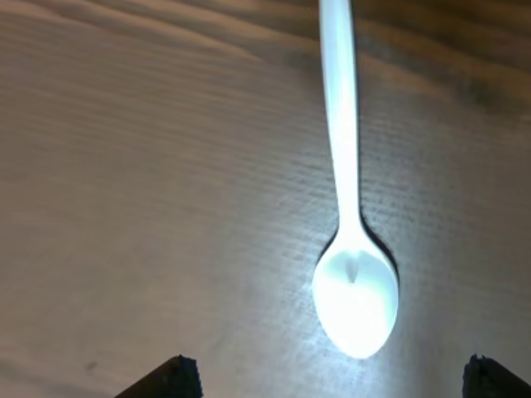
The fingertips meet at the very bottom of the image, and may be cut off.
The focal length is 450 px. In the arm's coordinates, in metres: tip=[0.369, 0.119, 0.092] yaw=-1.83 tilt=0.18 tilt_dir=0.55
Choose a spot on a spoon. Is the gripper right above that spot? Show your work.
Spoon: at (355, 285)
Spot straight below the gripper: (354, 228)
Offset right in the picture ≈ 0.002 m
Offset up in the picture ≈ -0.026 m
Picture right, in the arm's axes = (cos(yaw), sin(yaw)) = (cos(-1.83), sin(-1.83)) = (-0.256, -0.967)
Picture up, in the arm's axes = (-sin(yaw), cos(yaw)) = (0.967, -0.256)
Move = offset right × picture right + offset up × picture up = 0.002 × (-0.256, -0.967) + (-0.026) × (0.967, -0.256) = (-0.026, 0.005) m
Goal = tip + move = (0.369, 0.119) + (-0.026, 0.005) = (0.343, 0.124) m
Distance to move = √((-0.026)² + 0.005²) = 0.026 m
Lined up (within 0.02 m)? 0.026 ≥ 0.02, so no
